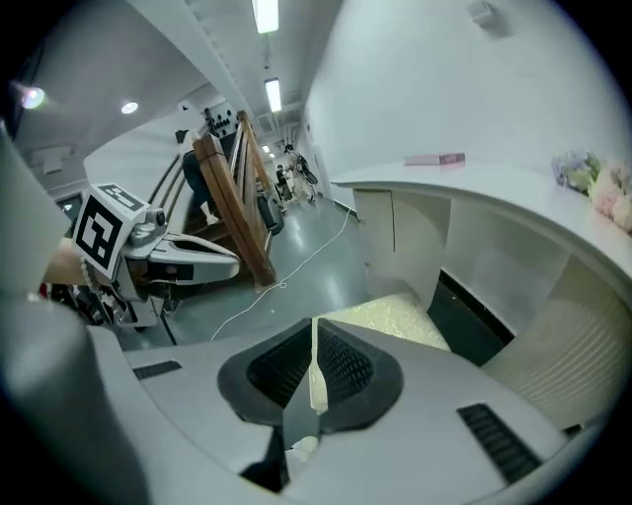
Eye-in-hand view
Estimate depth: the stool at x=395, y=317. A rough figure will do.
38 centimetres
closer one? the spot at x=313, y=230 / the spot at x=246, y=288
the spot at x=246, y=288
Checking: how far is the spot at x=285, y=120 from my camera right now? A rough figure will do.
291 centimetres
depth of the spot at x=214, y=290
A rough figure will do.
141 centimetres
